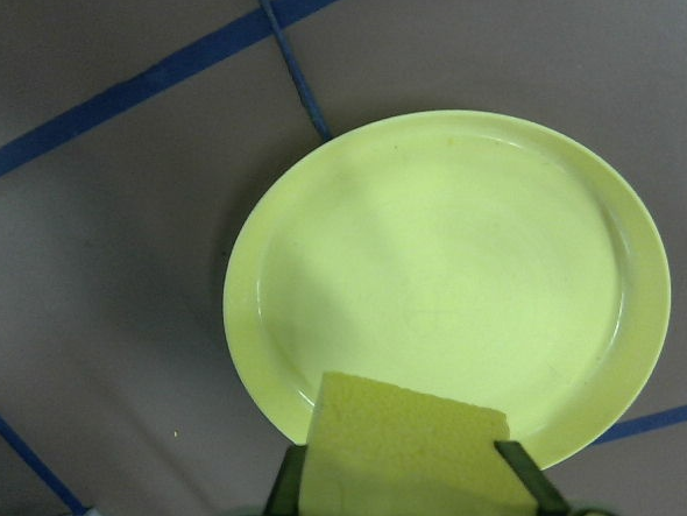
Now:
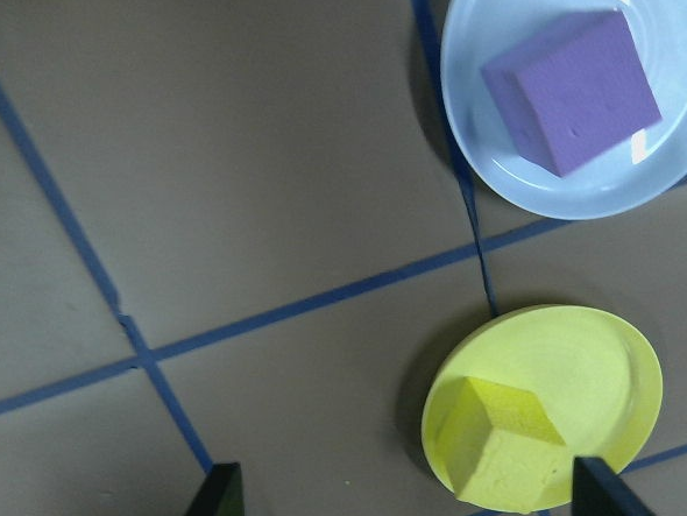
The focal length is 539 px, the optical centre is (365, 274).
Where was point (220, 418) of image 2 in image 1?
out of view
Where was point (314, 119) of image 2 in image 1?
out of view
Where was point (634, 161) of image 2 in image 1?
out of view
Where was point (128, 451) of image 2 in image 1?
out of view
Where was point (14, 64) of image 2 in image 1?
out of view
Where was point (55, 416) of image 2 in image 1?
out of view
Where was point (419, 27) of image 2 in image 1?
out of view
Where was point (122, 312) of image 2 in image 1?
out of view
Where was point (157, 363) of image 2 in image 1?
out of view
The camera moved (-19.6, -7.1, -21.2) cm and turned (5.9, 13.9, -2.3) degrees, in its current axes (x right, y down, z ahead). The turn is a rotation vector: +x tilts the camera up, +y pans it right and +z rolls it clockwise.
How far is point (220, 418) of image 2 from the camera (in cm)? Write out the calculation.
Same point in image 1: out of view, so can't triangulate
Depth by eye ≈ 42.9 cm
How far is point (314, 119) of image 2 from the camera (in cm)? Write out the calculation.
Same point in image 1: out of view, so can't triangulate
Depth by eye ≈ 35.6 cm
